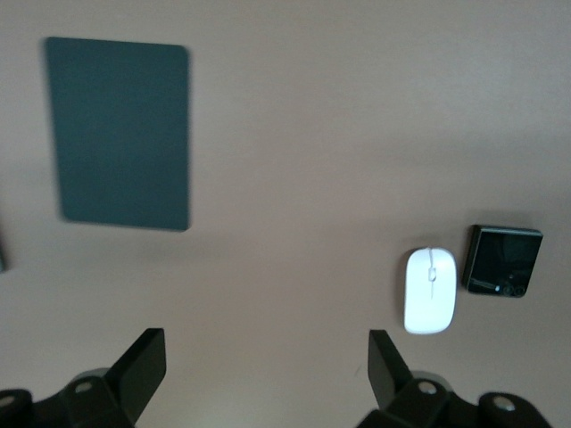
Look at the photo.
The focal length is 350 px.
Distance from the spot at pixel x=419, y=89 to the spot at pixel x=417, y=145? Report lengths in centimetres. Use a full sentence. Answer: In the real scene, the spot at pixel x=417, y=145 and the spot at pixel x=419, y=89 are separated by 5.9 cm, point to point.
I need the actual distance from the spot at pixel x=3, y=206 to the spot at pixel x=527, y=79, not the on-screen one. Report lengths in centimetres. Use a full sentence. Answer: The Euclidean distance from the spot at pixel x=3, y=206 to the spot at pixel x=527, y=79 measures 62.0 cm.
Could you check if the spot at pixel x=417, y=145 is closer to the camera than 27 cm? True or false? Answer: false
Quick one: depth of the spot at pixel x=379, y=377? Report lengths in centimetres. Use a full sentence. Answer: From where the picture was taken, the spot at pixel x=379, y=377 is about 13.3 cm away.
